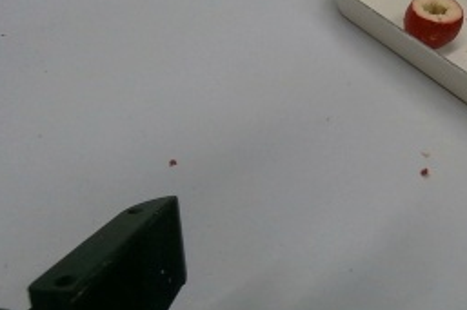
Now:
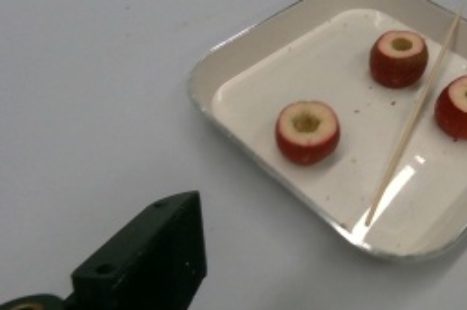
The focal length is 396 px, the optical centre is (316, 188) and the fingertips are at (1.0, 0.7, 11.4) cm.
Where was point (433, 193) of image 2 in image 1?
out of view
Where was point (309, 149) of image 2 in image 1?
[440, 27]
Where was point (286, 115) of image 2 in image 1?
[417, 1]
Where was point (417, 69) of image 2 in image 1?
out of view
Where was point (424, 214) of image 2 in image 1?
out of view
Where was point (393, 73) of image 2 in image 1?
out of view
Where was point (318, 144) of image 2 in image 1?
[448, 22]
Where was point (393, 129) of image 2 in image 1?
out of view
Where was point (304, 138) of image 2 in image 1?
[435, 17]
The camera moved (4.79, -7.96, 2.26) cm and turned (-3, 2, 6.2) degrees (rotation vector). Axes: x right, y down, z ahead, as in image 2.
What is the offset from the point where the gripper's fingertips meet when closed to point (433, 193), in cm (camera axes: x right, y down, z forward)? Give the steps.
Same point in image 1: out of view, so can't triangulate
Depth by eye ≈ 18.0 cm
Right of the camera = (x − centre x) × depth / focal length = (433 − 316) × 18.0 / 396 = 5.3 cm
Down from the camera = (y − centre y) × depth / focal length = (193 − 188) × 18.0 / 396 = 0.2 cm
Offset = (right, down, depth) − fingertips = (5.3, 0.2, 18.0) − (1.0, 0.7, 11.4) = (4.3, -0.5, 6.6) cm
Would closing now pinch that exact spot? no
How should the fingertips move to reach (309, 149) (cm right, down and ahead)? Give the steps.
Same point in image 1: (440, 27)
Lens distortion: small
With the camera's turn undone = (440, 27) rotated by (3, -2, -6.2) degrees = (408, -8)
Shift in y = -8 − 149 = -157 px
Pixels from centre = -8 − 188 = -196 px
Depth = (focal length × move down − pixels from centre × move ahead) / shift = (396 × (-7.96) − (-196) × 2.26) / (-157) = (-3152.16 − (-442.96)) / (-157) = -2709.2 / (-157) = 17.3 cm
Right of the camera = (x − centre x) × depth / focal length = (309 − 316) × 17.3 / 396 = -0.3 cm
Down from the camera = (y − centre y) × depth / focal length = (149 − 188) × 17.3 / 396 = -1.7 cm
Offset = (right, down, depth) − fingertips = (-0.3, -1.7, 17.3) − (1.0, 0.7, 11.4) = (-1.3, -2.4, 5.9) cm
Would closing now pinch that exact spot? no
